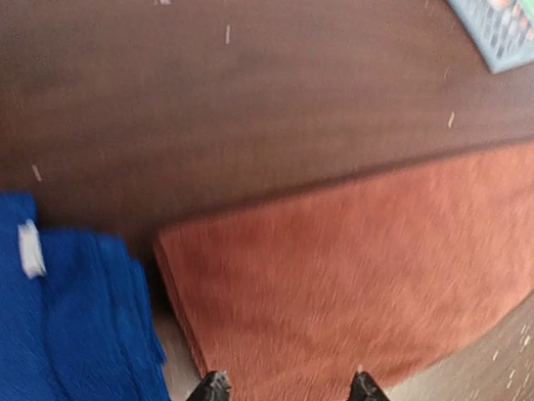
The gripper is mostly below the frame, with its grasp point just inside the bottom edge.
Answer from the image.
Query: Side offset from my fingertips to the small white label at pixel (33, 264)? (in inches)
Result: My estimate is 4.2 inches to the left.
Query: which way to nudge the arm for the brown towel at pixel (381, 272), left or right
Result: Right!
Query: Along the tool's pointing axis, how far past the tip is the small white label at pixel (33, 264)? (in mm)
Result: About 33 millimetres, forward only.
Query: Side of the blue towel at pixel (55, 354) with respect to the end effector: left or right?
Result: Confirmed: left.
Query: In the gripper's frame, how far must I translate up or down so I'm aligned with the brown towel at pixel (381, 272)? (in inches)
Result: It's 1.5 inches down in the gripper's frame.
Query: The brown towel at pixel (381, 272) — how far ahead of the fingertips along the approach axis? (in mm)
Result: That'd be 116 millimetres.
